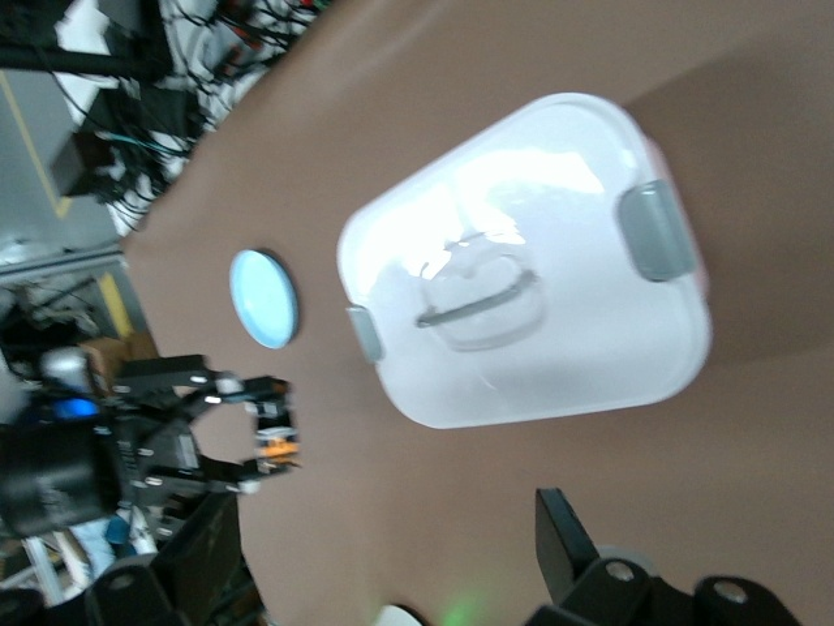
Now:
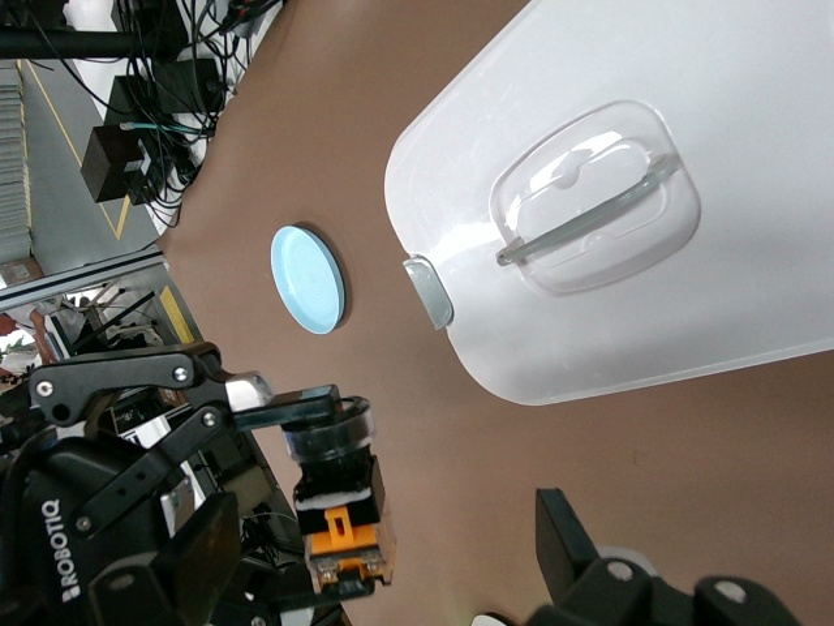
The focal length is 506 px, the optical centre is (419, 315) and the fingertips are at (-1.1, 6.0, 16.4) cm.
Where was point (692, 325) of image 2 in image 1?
[541, 383]
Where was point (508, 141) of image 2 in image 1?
[433, 238]
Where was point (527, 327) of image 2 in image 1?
[435, 370]
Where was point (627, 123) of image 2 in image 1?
[507, 245]
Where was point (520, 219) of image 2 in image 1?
[436, 294]
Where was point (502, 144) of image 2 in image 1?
[429, 238]
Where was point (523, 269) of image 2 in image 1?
[434, 328]
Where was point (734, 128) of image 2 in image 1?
[566, 264]
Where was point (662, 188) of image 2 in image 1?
[525, 291]
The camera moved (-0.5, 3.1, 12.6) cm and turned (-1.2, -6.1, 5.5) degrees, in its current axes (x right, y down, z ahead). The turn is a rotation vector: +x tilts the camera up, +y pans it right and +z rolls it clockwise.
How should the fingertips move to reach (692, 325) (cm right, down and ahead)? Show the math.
In image 1: (541, 383)
Lens distortion: small
Without the rotation = (541, 383) rotated by (1.2, 6.1, -5.5) degrees = (605, 359)
Shift in x = 605 − 692 = -87 px
Pixels from centre = 605 − 419 = 186 px
Depth = (focal length × move right − pixels from centre × move ahead) ÷ shift = (506 × (-0.5) − 186 × 12.6) ÷ (-87) = (-253 − 2343.6) ÷ (-87) = -2596.6 ÷ (-87) = 29.8 cm
Right of the camera = (x − centre x) × depth ÷ focal length = (692 − 419) × 29.8 ÷ 506 = 16.1 cm
Down from the camera = (y − centre y) × depth ÷ focal length = (325 − 315) × 29.8 ÷ 506 = 0.6 cm
Offset = (right, down, depth) − fingertips = (16.1, 0.6, 29.8) − (-1.1, 6.0, 16.4) = (17.2, -5.4, 13.4) cm
Between the fingers? no
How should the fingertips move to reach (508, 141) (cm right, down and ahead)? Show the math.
In image 1: (433, 238)
Lens distortion: small
Without the rotation = (433, 238) rotated by (1.2, 6.1, -5.5) degrees = (479, 223)
Shift in y = 223 − 141 = 82 px
Pixels from centre = 223 − 315 = -92 px
Depth = (focal length × move down − pixels from centre × move ahead) ÷ shift = (506 × 3.1 − (-92) × 12.6) ÷ 82 = (1568.6 − (-1159.2)) ÷ 82 = 2727.8 ÷ 82 = 33.3 cm
Right of the camera = (x − centre x) × depth ÷ focal length = (508 − 419) × 33.3 ÷ 506 = 5.9 cm
Down from the camera = (y − centre y) × depth ÷ focal length = (141 − 315) × 33.3 ÷ 506 = -11.5 cm
Offset = (right, down, depth) − fingertips = (5.9, -11.5, 33.3) − (-1.1, 6.0, 16.4) = (7.0, -17.5, 16.9) cm
Between the fingers? no
